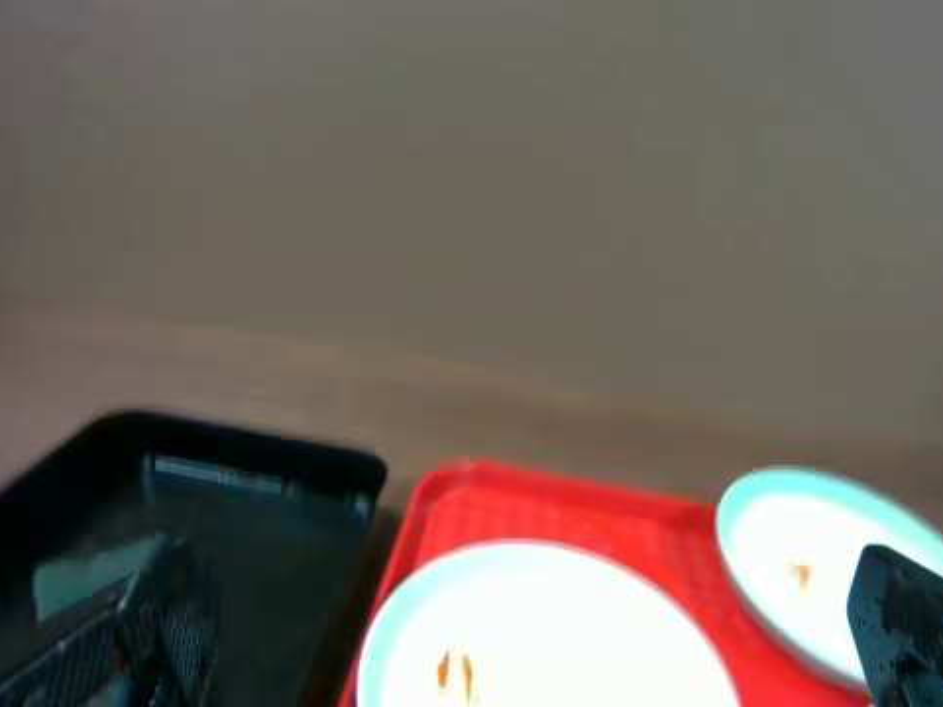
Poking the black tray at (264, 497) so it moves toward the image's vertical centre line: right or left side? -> left
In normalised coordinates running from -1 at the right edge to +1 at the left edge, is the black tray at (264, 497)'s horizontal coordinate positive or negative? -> positive
